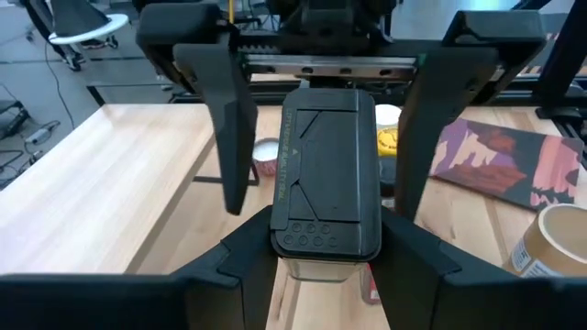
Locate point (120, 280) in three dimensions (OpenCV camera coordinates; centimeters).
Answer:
(-2.1, 1.3, 3.5)

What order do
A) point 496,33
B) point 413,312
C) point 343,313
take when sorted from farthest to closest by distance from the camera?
1. point 343,313
2. point 496,33
3. point 413,312

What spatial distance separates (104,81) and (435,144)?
3.184 metres

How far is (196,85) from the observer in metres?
0.149

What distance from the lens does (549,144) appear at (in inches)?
16.98

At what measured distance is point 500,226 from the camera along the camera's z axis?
14.29 inches

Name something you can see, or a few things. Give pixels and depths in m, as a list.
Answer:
- black lid [323,165]: 0.088 m

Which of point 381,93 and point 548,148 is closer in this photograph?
point 548,148

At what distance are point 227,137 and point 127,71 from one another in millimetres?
3145

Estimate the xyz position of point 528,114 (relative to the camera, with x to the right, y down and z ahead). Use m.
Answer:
(0.402, -0.093, 0.507)

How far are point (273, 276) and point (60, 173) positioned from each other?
32.7cm

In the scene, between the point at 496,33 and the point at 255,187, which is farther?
the point at 255,187

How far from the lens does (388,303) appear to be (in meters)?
0.084

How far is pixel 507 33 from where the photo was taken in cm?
11.8

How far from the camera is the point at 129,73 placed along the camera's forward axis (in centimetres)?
269.9

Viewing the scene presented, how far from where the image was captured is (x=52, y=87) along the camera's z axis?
2.704 meters

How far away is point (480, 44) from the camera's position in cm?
12.1

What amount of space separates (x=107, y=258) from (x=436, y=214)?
1.197 feet
